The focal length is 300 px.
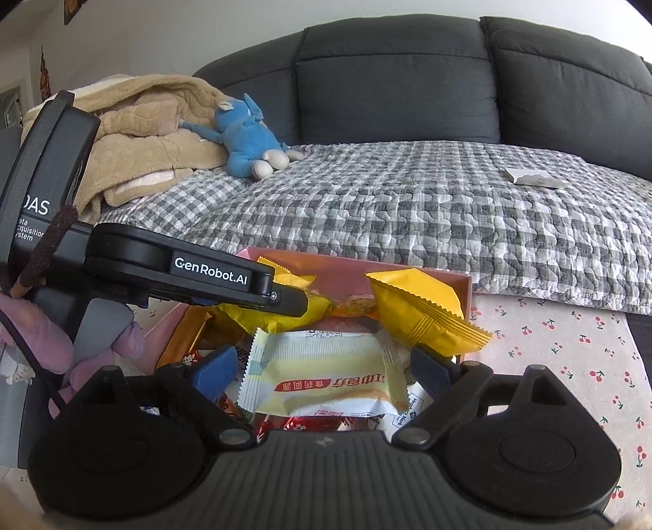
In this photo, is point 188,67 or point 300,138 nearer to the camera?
point 300,138

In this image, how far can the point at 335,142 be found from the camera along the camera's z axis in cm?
77.1

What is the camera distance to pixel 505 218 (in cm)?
28.6

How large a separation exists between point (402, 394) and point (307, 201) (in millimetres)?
317

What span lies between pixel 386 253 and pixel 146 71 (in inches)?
66.61

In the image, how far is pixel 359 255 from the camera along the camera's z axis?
0.34 metres

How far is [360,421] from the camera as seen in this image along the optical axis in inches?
6.04

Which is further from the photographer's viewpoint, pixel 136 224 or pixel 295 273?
pixel 136 224

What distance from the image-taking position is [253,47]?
86.0 cm

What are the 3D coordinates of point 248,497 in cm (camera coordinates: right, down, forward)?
(-1.2, 3.6, 3.9)

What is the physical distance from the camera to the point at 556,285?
242mm

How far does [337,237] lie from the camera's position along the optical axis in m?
0.36

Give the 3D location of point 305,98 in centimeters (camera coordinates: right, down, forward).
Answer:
(-5.1, -52.2, 77.6)

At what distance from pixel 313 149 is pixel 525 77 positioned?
0.61m

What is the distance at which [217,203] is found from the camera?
1.926ft

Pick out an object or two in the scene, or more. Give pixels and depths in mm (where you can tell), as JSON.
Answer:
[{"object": "beige blanket", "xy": [142, 135], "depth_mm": 714}, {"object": "pale cream packet", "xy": [326, 374]}]

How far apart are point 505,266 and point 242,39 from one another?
1.27 m

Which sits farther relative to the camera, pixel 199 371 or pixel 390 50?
pixel 390 50
